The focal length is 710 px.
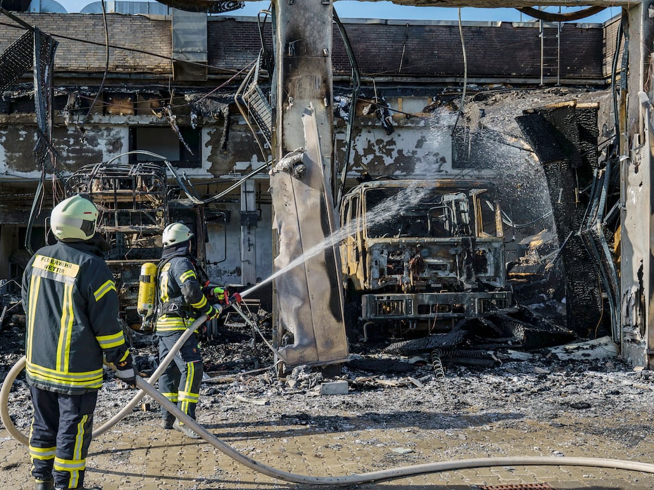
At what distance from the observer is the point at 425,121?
64.8 ft

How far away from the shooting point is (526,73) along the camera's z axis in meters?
21.6

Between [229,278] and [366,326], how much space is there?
1151cm

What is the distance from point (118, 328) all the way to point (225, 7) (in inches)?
262

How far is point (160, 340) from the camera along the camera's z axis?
5787 millimetres

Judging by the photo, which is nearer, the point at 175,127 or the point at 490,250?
the point at 490,250

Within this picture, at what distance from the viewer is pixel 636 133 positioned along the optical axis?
8.70m

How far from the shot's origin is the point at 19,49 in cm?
1055

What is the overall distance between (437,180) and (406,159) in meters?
10.0

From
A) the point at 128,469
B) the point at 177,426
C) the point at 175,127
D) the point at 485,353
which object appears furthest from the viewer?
the point at 175,127

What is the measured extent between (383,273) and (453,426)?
11.0ft

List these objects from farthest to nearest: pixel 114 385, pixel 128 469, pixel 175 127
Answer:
1. pixel 175 127
2. pixel 114 385
3. pixel 128 469

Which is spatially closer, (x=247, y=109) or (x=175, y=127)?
(x=247, y=109)

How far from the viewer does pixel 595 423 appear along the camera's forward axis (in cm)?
612

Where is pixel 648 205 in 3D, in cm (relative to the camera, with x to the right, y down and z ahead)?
(366, -45, 844)

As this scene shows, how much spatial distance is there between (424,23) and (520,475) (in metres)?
18.7

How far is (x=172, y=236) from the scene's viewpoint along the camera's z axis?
586 centimetres

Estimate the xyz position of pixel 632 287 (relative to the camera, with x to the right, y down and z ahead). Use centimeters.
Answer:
(355, 50, 863)

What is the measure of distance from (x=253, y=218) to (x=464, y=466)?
15960 mm

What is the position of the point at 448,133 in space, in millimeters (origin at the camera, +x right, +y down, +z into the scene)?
(3178, -2957, 19109)

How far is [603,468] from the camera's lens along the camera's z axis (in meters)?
4.78

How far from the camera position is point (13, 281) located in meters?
12.5

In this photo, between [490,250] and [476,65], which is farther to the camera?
[476,65]
